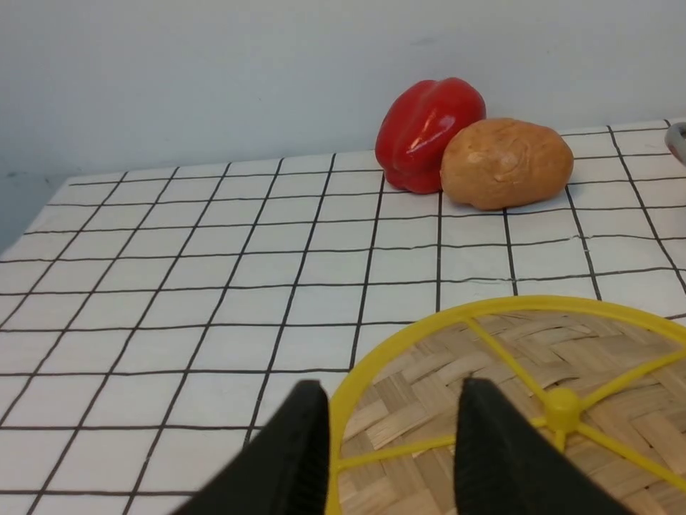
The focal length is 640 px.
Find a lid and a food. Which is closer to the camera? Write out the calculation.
Lid: pixel (669, 420), depth: about 26.8 cm
Food: pixel (507, 158), depth: about 41.5 cm
Depths: 26.8 < 41.5
Closer: lid
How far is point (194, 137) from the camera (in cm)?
55.1
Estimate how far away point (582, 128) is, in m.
0.54
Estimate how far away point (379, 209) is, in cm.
46.8
